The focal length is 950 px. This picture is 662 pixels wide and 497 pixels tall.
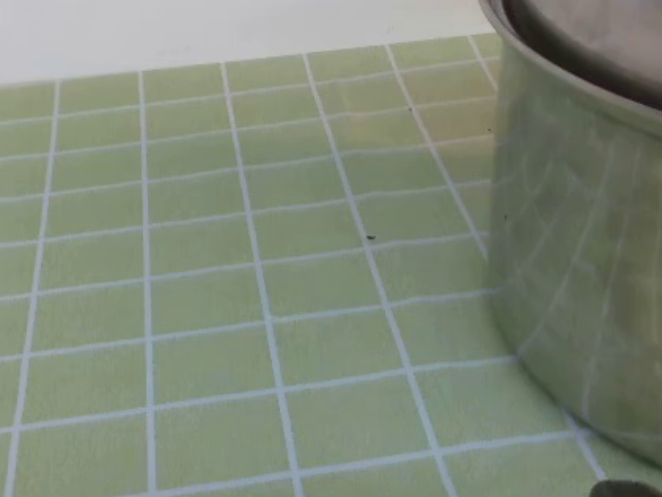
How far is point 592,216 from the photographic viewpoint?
28.2cm

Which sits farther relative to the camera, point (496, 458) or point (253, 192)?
point (253, 192)

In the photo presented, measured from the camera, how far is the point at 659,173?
0.254m

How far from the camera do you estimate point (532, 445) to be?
32.3cm

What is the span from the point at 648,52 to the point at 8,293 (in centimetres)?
27.7

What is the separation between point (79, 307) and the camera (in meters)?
0.397

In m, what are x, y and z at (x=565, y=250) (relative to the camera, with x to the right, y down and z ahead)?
(0.072, 0.001, 0.299)

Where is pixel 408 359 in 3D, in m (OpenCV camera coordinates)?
(0.029, 0.042, 0.361)

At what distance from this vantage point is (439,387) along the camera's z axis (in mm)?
348

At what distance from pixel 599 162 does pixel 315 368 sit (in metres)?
0.139

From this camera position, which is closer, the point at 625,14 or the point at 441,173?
the point at 625,14

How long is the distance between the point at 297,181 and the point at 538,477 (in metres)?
0.208

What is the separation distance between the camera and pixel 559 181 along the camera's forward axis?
0.949ft

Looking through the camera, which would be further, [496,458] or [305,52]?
[305,52]

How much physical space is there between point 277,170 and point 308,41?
0.131m

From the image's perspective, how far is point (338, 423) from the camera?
1.101 feet

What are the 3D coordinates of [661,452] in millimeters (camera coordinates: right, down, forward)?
(105, 65, 308)

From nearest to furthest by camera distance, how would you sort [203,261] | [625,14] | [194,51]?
[625,14], [203,261], [194,51]

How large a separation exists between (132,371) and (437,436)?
0.120 m

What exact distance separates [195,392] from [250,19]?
282 millimetres

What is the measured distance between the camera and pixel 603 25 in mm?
273

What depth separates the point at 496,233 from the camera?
13.64 inches

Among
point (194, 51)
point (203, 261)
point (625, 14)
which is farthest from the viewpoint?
point (194, 51)
